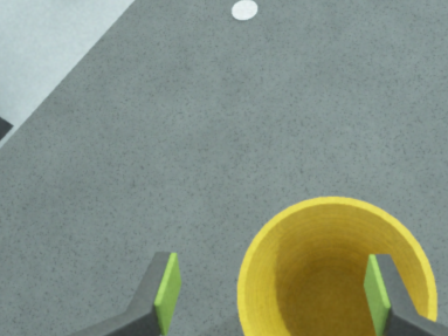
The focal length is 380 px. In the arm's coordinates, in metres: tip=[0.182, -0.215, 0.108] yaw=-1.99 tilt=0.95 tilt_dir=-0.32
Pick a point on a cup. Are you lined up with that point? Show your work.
Cup: pixel (326, 297)
Spot straight below the gripper: (303, 303)
Offset right in the picture ≈ 0.016 m
Offset up in the picture ≈ 0.003 m
Picture right, in the arm's axes = (cos(yaw), sin(yaw)) = (cos(-1.99), sin(-1.99)) = (-0.407, -0.913)
Picture up, in the arm's axes = (-sin(yaw), cos(yaw)) = (0.913, -0.407)
Move = offset right × picture right + offset up × picture up = 0.016 × (-0.407, -0.913) + 0.003 × (0.913, -0.407) = (-0.004, -0.016) m
New position = tip + move = (0.182, -0.215) + (-0.004, -0.016) = (0.178, -0.231) m
Length of the move = √((-0.004)² + (-0.016)²) = 0.016 m
Lined up (within 0.02 m)? 0.016 < 0.02, so yes
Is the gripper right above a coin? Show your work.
Coin: pixel (245, 9)
Spot straight below the gripper: (303, 303)
Offset right in the picture ≈ -0.051 m
Offset up in the picture ≈ 0.271 m
Picture right, in the arm's axes = (cos(yaw), sin(yaw)) = (cos(-1.99), sin(-1.99)) = (-0.407, -0.913)
Picture up, in the arm's axes = (-sin(yaw), cos(yaw)) = (0.913, -0.407)
Move = offset right × picture right + offset up × picture up = -0.051 × (-0.407, -0.913) + 0.271 × (0.913, -0.407) = (0.268, -0.064) m
New position = tip + move = (0.182, -0.215) + (0.268, -0.064) = (0.450, -0.279) m
Length of the move = √(0.268² + (-0.064)²) = 0.276 m
Lined up (within 0.02 m)? 0.276 ≥ 0.02, so no
